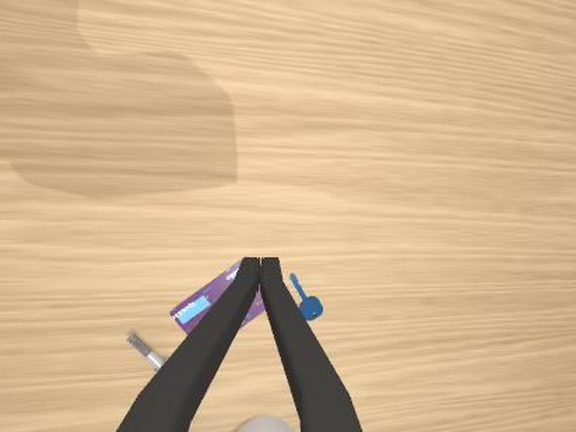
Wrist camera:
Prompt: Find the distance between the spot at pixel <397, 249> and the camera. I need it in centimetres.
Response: about 30.2 centimeters

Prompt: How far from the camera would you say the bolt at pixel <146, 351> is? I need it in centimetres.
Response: about 25.0 centimeters

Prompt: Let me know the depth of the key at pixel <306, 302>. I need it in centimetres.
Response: about 28.3 centimeters

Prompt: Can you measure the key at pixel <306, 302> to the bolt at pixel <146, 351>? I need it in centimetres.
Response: about 14.8 centimeters

